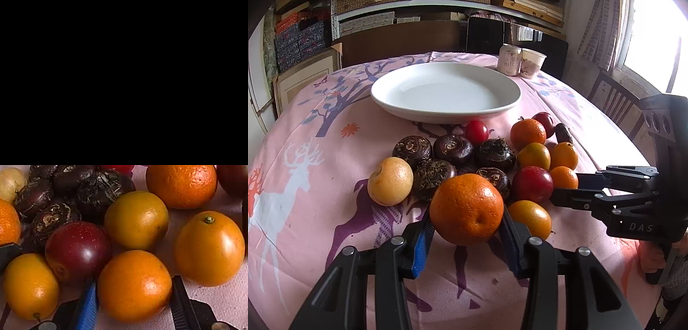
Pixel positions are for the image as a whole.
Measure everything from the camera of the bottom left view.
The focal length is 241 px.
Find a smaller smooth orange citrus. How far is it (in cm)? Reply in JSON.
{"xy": [134, 286], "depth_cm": 10.3}
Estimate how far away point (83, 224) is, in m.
0.13
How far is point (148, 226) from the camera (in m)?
0.13
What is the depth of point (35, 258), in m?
0.13
